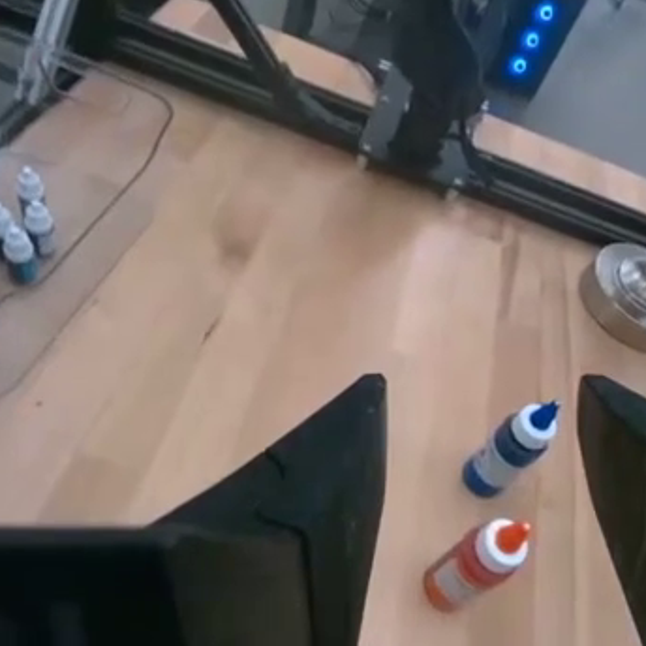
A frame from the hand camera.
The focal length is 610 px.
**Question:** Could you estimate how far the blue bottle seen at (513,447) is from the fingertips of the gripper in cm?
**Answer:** 32.6

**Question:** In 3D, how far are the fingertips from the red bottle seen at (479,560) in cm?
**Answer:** 27.6

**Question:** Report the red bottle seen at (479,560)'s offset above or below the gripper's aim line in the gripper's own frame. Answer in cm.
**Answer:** down: 20.6

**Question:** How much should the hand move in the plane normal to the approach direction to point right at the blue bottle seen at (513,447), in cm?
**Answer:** right: 5.8, down: 18.4

